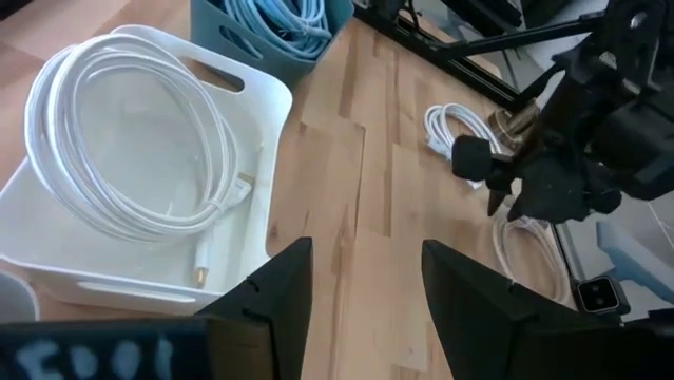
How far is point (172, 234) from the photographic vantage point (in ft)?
0.740

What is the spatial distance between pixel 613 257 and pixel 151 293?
0.682 meters

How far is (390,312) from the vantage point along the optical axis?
32.3 centimetres

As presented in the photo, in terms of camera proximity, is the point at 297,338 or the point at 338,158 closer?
the point at 297,338

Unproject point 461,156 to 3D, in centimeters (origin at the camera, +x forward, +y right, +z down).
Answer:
(39.3, 14.4, -3.8)

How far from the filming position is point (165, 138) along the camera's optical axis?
306 millimetres

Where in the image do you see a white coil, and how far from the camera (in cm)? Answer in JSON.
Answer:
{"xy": [138, 148], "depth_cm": 29.0}

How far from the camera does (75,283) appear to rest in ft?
0.582

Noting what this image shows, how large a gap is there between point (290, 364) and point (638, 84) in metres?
0.345

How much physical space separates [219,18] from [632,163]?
1.250 ft

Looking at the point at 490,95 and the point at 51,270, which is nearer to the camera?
the point at 51,270

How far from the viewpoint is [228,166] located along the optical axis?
28.6 cm

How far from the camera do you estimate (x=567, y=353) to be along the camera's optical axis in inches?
1.82

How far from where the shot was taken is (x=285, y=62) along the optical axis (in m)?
0.344

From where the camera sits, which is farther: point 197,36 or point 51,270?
point 197,36

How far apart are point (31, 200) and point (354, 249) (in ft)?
0.835

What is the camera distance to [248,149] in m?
0.320

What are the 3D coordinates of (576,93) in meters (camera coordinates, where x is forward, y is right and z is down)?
(0.305, 0.217, -0.088)
